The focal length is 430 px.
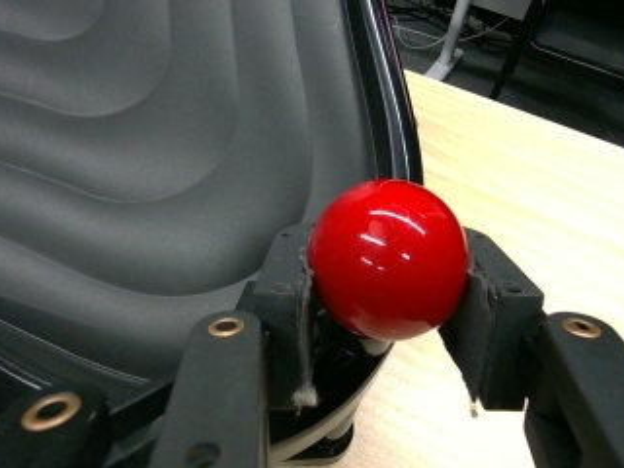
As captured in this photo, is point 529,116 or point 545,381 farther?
point 529,116

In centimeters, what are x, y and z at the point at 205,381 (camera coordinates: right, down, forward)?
(-1.4, 2.0, 5.9)

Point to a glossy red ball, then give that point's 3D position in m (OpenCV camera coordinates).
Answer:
[389, 258], at (0.015, 0.005, 0.080)

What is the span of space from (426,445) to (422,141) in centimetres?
22.3

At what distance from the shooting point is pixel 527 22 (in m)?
0.968

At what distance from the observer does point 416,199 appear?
87 millimetres

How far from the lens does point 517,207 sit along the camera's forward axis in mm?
290

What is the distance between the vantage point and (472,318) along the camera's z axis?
8.2cm

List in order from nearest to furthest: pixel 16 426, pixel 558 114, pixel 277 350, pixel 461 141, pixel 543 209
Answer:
1. pixel 16 426
2. pixel 277 350
3. pixel 543 209
4. pixel 461 141
5. pixel 558 114

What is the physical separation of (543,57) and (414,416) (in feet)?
3.355

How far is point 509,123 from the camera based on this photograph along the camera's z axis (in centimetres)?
35.2

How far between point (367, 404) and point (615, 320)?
0.160 metres

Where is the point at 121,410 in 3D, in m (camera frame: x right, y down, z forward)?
(-0.028, 0.027, 0.065)

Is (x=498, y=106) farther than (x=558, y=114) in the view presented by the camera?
No

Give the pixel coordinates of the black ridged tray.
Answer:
(123, 147)

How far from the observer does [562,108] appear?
1.486m

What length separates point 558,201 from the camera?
0.296 m

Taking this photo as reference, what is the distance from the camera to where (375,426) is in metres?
0.195

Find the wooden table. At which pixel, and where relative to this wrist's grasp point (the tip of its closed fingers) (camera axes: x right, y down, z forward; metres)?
(560,225), offset (0.156, -0.013, 0.170)

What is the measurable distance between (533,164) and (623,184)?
0.236 feet
